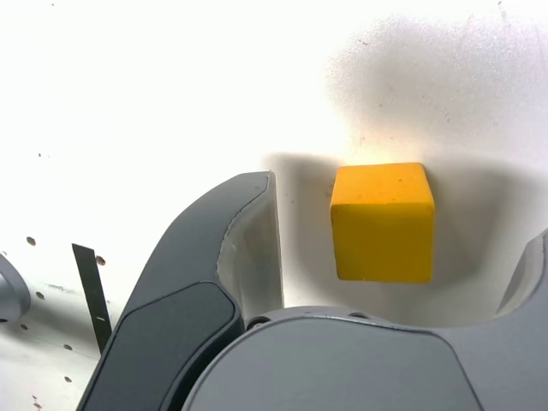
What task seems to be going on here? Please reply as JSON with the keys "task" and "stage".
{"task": "picking up a block", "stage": "block between the open gripper fingers, not yet grasped"}
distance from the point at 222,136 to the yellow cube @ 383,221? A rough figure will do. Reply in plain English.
As the crow flies, the point at 222,136 to the yellow cube @ 383,221 is 10 cm.
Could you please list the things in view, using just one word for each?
Cube, gripper, table, strip
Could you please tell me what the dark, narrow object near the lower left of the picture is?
A thin black strip
